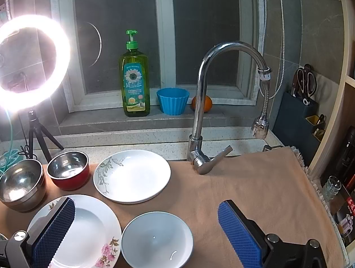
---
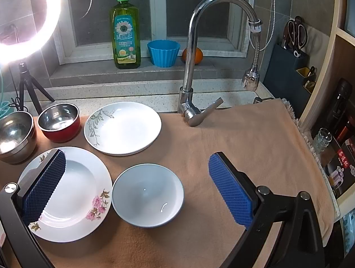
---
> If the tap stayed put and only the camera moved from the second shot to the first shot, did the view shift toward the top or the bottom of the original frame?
the top
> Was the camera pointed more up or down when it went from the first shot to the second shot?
down
